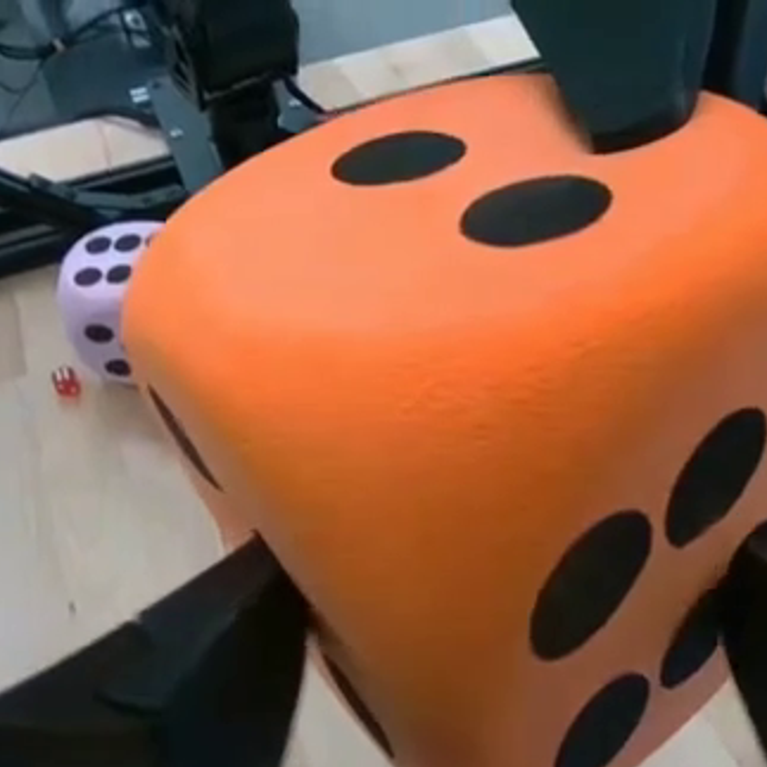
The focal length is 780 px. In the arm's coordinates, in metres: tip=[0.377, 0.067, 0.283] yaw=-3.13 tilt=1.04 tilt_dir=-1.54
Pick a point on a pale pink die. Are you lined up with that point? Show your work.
Pale pink die: pixel (100, 262)
Where the gripper would land if lowered straight down: (523, 555)
Gap right in the image ≈ -0.233 m
Gap up in the image ≈ 0.321 m
Image right, in the arm's axes = (cos(yaw), sin(yaw)) = (cos(-3.13), sin(-3.13)) = (-1.000, -0.012)
Image up, in the arm's axes = (-sin(yaw), cos(yaw)) = (0.012, -1.000)
Move = gap right × image right + gap up × image up = -0.233 × (-1.000, -0.012) + 0.321 × (0.012, -1.000) = (0.237, -0.318) m
New position = tip + move = (0.377, 0.067) + (0.237, -0.318) = (0.614, -0.251) m
Distance to move = √(0.237² + (-0.318)²) = 0.397 m
Lined up (within 0.02 m)? 0.397 ≥ 0.02, so no
